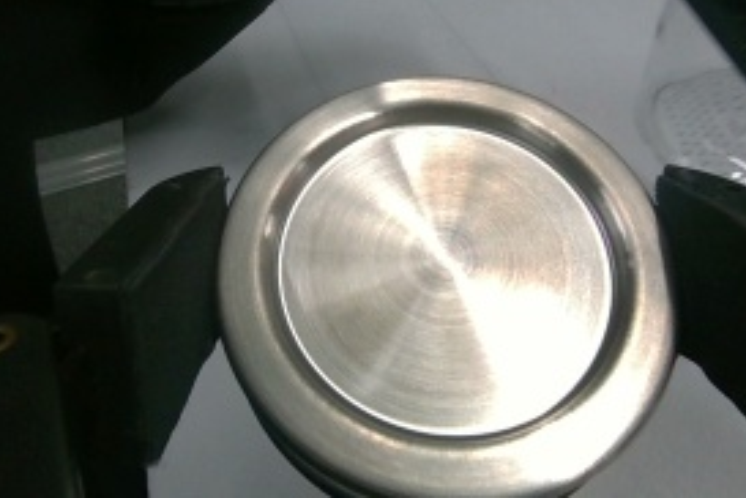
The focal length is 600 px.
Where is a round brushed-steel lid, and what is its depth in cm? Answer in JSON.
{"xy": [446, 310], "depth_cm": 7.7}
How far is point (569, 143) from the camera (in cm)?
8.9
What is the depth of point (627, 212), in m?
0.083
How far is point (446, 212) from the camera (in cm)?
8.6
